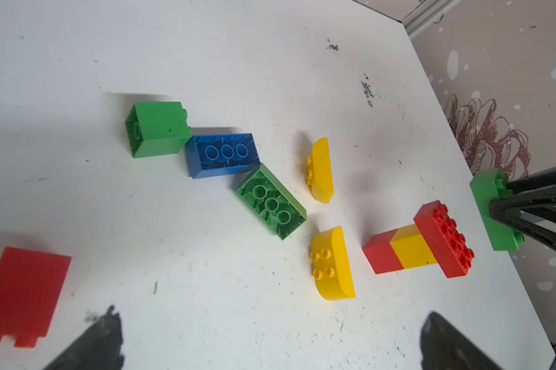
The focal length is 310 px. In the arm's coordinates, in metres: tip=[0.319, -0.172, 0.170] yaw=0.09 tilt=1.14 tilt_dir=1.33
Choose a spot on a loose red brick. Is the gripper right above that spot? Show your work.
Loose red brick: pixel (22, 296)
Where the gripper would land: (134, 344)
Offset right in the image ≈ -0.068 m
Offset up in the image ≈ 0.018 m
Image right, in the arm's axes = (cos(yaw), sin(yaw)) = (cos(0.09), sin(0.09)) = (0.996, 0.090)
Image up, in the arm's axes = (-sin(yaw), cos(yaw)) = (-0.090, 0.996)
Move = offset right · image right + offset up · image up = -0.068 · (0.996, 0.090) + 0.018 · (-0.090, 0.996) = (-0.069, 0.012) m
Goal = tip + move = (0.319, -0.172) + (-0.069, 0.012) = (0.250, -0.160) m
Length of the move = √((-0.069)² + 0.012²) = 0.070 m
Lined up (within 0.02 m)? 0.070 ≥ 0.02, so no
